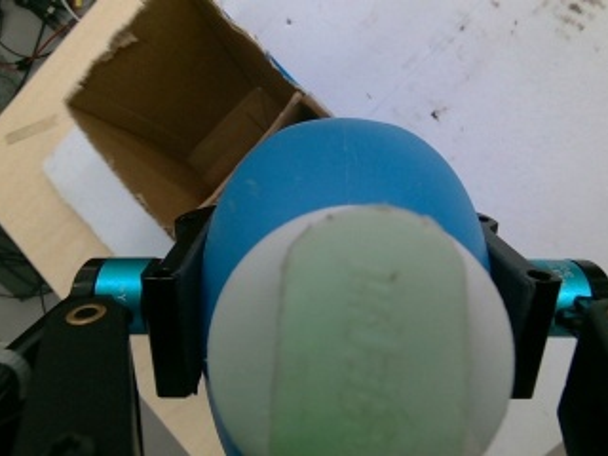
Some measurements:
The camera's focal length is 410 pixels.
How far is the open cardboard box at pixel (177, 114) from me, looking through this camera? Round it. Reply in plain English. From the viewpoint of this photo, the open cardboard box at pixel (177, 114) is 12 inches away.
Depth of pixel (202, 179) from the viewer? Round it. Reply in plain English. In this image, the depth of pixel (202, 179) is roughly 14 inches.
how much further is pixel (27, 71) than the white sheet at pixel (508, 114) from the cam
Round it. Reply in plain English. Along the depth axis, pixel (27, 71) lies beyond the white sheet at pixel (508, 114) by 32 inches.
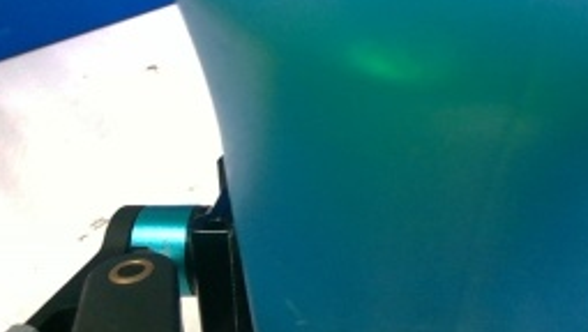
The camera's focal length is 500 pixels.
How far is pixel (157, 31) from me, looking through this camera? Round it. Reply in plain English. From the viewpoint of this photo, pixel (157, 31) is 16 inches away.
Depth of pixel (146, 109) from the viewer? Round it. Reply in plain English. In this image, the depth of pixel (146, 109) is roughly 12 inches.
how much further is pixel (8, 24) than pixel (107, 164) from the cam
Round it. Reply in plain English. Along the depth axis, pixel (8, 24) lies beyond pixel (107, 164) by 3 inches.
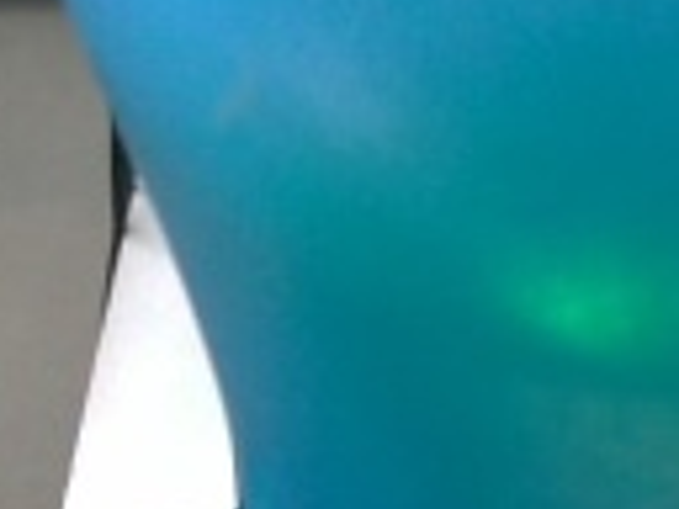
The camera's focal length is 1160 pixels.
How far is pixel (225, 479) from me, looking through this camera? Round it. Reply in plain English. From the viewpoint of this photo, pixel (225, 479) is 14 inches away.
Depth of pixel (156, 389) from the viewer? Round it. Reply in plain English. In this image, the depth of pixel (156, 389) is roughly 15 inches.
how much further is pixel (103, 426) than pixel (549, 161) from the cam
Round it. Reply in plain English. Along the depth axis, pixel (103, 426) lies beyond pixel (549, 161) by 13 inches.
